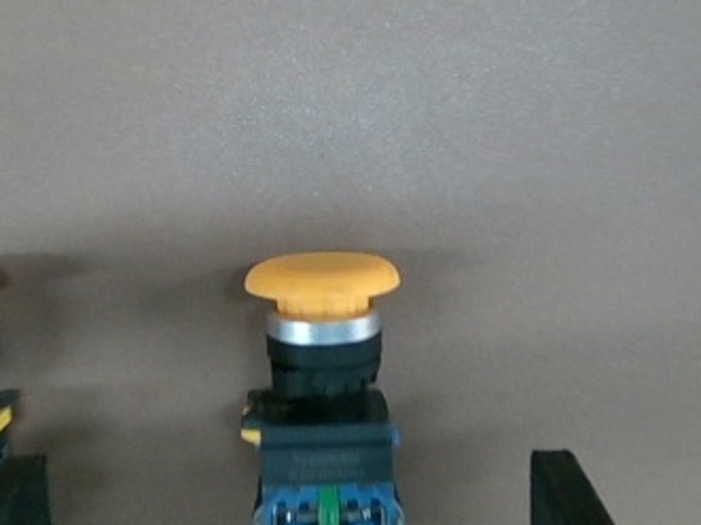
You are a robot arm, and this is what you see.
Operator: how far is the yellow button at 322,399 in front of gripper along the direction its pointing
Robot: 4.4 cm along the approach axis.
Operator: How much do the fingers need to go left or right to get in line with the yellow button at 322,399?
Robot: Just about 0.6 cm to the right.
